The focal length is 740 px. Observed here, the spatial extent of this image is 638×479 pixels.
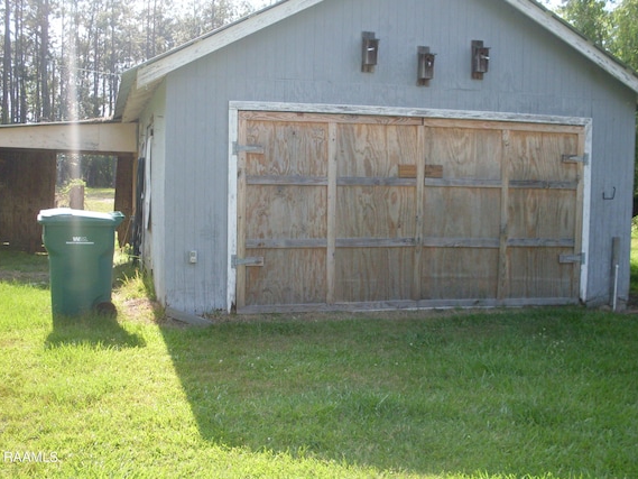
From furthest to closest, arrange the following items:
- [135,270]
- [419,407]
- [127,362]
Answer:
[135,270]
[127,362]
[419,407]

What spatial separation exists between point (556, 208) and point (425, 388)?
4493mm

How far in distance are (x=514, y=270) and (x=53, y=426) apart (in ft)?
20.1

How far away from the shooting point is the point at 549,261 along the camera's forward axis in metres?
9.11

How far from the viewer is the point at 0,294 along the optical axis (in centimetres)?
881

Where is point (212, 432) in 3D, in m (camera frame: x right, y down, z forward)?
(-0.64, 1.16, 4.43)

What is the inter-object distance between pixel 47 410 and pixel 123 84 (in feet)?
16.5

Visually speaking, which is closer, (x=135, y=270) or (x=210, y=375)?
(x=210, y=375)

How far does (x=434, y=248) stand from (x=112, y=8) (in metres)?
41.7

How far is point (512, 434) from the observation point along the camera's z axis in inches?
178

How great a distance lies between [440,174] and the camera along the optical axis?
8722 mm

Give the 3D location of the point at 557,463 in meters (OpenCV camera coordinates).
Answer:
(1.33, 1.25, 4.11)

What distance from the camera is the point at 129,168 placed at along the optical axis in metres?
14.6

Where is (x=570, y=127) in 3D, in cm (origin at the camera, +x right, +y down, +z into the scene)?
(308, -137, 904)

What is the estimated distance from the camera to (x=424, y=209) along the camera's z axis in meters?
8.69

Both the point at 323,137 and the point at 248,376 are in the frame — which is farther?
the point at 323,137

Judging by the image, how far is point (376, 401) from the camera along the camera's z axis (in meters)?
4.96

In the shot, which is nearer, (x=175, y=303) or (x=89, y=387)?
(x=89, y=387)

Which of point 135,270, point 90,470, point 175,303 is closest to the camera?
point 90,470

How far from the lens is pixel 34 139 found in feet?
38.6

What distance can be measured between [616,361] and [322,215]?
3494 millimetres

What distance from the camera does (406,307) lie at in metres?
8.65

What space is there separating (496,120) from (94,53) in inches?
1621
